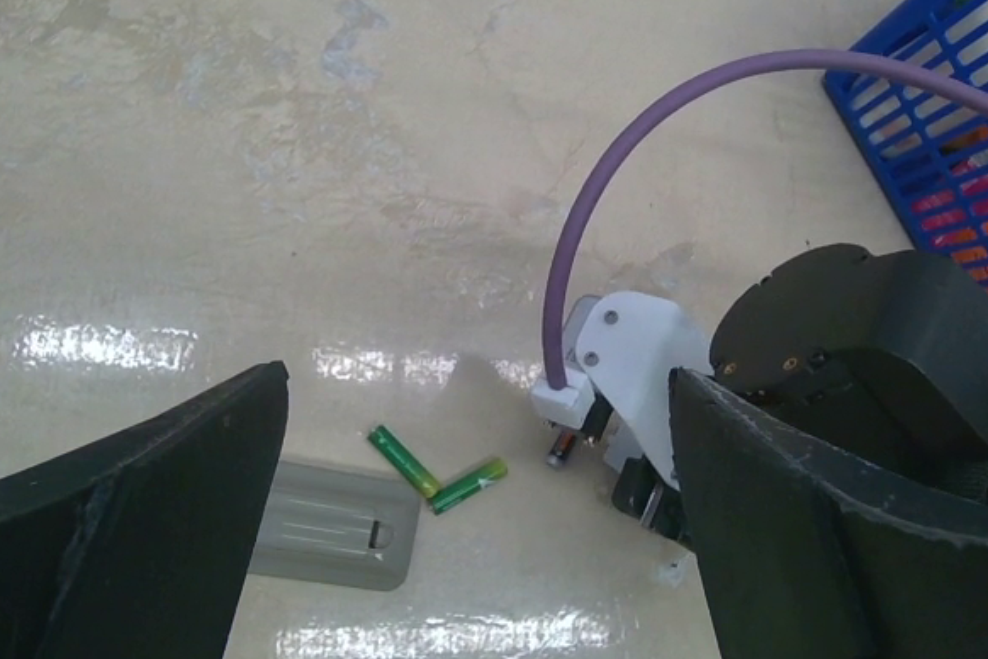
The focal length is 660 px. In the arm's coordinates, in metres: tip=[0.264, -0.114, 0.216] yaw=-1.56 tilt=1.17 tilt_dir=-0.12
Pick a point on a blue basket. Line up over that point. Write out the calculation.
Blue basket: at (963, 177)
Spot straight below the gripper: (362, 439)
Gap right in the image ≈ 0.373 m
Gap up in the image ≈ 0.174 m
Image right, in the arm's axes = (cos(yaw), sin(yaw)) = (cos(-1.56), sin(-1.56)) = (0.011, -1.000)
Image up, in the arm's axes = (-sin(yaw), cos(yaw)) = (1.000, 0.011)
Move = gap right × image right + gap up × image up = 0.373 × (0.011, -1.000) + 0.174 × (1.000, 0.011) = (0.178, -0.371) m
Target = tip + move = (0.264, -0.114) + (0.178, -0.371) = (0.442, -0.485) m
Length of the move = √(0.178² + (-0.371)²) = 0.411 m
Lined up already (within 0.02 m)? 0.411 ≥ 0.02, so no
